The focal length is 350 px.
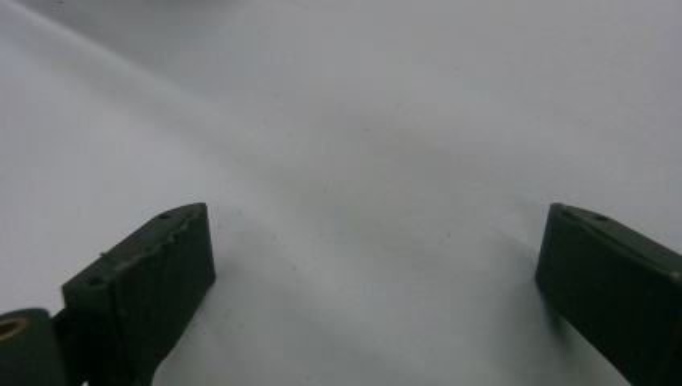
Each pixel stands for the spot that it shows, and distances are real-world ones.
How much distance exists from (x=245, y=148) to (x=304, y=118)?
2.6 cm

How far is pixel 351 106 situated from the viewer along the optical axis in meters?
0.138

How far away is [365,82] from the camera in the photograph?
14.3cm

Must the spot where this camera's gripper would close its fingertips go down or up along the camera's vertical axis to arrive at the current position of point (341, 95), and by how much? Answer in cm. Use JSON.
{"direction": "up", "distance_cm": 4.6}

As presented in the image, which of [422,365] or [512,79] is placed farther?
[512,79]

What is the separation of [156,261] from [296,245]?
0.186 ft

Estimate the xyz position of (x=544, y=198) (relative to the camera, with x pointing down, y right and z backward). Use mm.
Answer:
(2, 71, -121)

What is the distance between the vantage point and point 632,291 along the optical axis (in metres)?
0.066

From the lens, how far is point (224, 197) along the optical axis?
4.96 inches

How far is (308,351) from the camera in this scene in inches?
4.12

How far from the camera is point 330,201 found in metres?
0.123

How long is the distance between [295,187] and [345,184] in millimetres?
18

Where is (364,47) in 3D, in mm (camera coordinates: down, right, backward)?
(-62, 10, -150)

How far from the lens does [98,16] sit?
6.48 inches

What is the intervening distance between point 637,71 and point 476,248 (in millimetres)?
106

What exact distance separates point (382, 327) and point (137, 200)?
0.318 ft

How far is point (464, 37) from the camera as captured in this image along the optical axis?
0.509 feet

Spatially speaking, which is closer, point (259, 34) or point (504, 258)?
point (504, 258)

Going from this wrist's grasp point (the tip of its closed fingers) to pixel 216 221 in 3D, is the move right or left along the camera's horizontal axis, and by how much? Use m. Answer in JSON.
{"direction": "left", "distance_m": 0.053}

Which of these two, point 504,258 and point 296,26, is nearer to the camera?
point 504,258

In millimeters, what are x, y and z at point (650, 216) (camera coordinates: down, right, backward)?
(8, 105, -117)

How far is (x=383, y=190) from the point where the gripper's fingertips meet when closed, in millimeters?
15

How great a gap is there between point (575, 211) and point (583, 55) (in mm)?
103

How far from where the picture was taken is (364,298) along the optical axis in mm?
110

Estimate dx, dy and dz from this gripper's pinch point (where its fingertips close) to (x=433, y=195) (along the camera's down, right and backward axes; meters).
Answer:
(-0.006, 0.024, -0.011)
